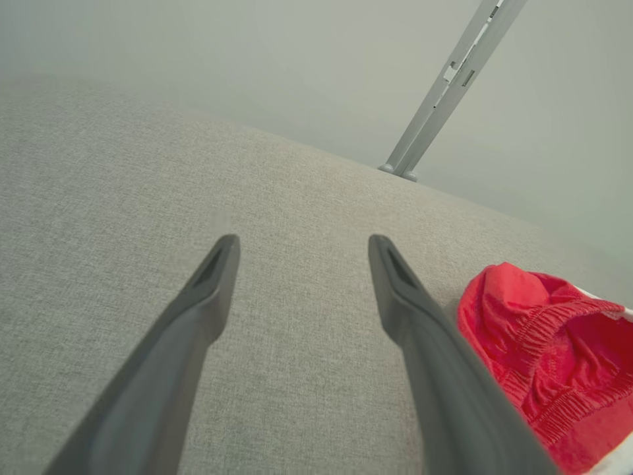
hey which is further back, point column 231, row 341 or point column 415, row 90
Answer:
point column 415, row 90
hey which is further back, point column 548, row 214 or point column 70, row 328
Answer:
point column 548, row 214
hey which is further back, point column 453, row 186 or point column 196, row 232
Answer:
point column 453, row 186
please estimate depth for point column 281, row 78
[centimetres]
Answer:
67.1cm
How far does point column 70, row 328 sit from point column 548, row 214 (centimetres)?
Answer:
109.9cm
